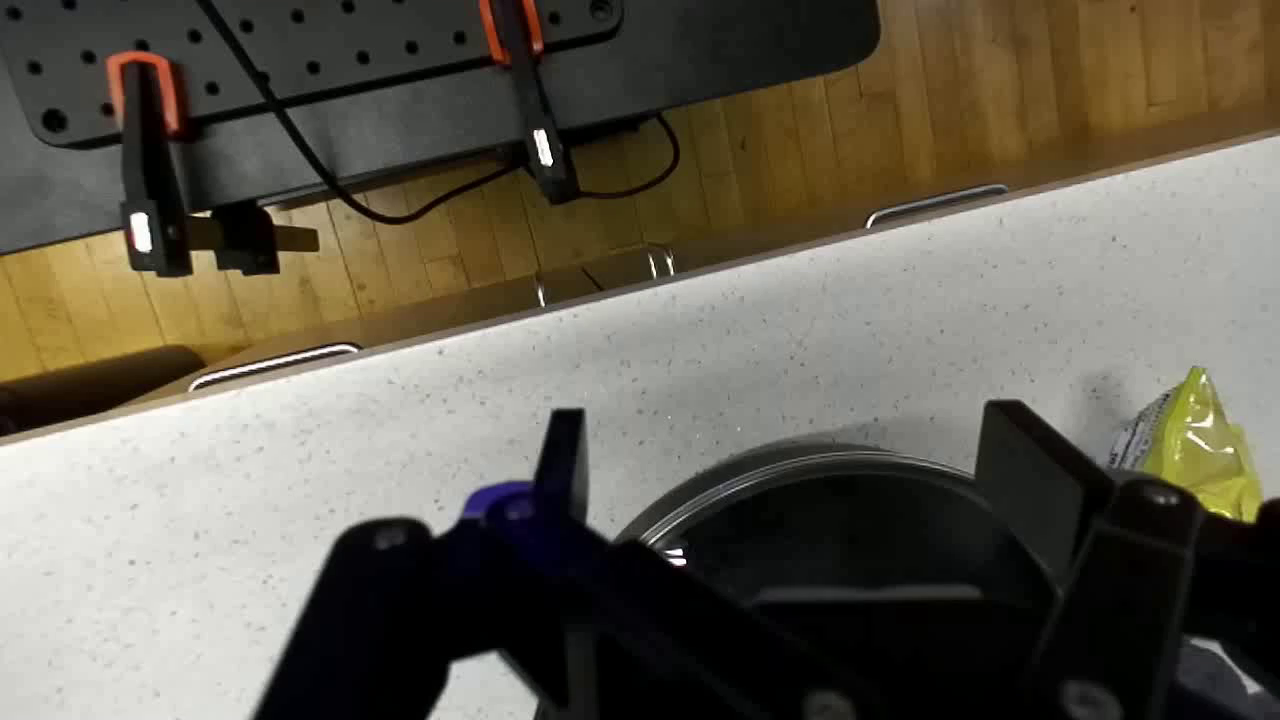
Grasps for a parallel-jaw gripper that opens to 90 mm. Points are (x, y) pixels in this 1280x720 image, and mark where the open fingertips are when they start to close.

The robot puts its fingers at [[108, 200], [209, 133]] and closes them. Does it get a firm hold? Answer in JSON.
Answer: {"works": true}

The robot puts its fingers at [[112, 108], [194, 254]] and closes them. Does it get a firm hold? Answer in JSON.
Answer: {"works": false, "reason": "finger_hits_object"}

